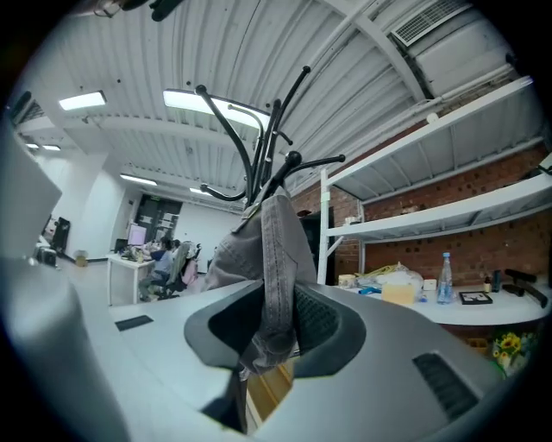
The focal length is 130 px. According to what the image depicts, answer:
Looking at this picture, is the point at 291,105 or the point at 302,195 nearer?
the point at 291,105

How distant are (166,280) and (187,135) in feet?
7.535

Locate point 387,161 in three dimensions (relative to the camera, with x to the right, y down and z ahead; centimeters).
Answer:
(70.7, -36.0, 63.8)

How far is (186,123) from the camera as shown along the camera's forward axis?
58.63 inches

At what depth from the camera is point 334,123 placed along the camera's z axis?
138.3 cm

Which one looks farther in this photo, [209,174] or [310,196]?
[209,174]

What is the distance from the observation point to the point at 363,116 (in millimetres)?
1184

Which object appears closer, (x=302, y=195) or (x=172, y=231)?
(x=302, y=195)

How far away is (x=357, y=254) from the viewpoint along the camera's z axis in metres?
1.218

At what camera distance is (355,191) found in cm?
109.0

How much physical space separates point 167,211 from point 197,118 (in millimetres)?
4086

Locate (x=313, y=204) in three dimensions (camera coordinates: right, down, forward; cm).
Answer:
(62.3, -24.1, 212.7)

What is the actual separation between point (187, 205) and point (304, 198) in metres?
4.319

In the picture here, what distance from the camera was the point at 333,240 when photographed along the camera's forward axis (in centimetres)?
105.4

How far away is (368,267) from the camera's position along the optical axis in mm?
1065

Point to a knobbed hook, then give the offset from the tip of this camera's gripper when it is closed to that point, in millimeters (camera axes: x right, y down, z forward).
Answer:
[293,160], offset (30, -129, 54)

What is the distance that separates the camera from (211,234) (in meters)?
4.525

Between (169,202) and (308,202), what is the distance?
4967 mm

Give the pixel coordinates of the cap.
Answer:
(265, 249)
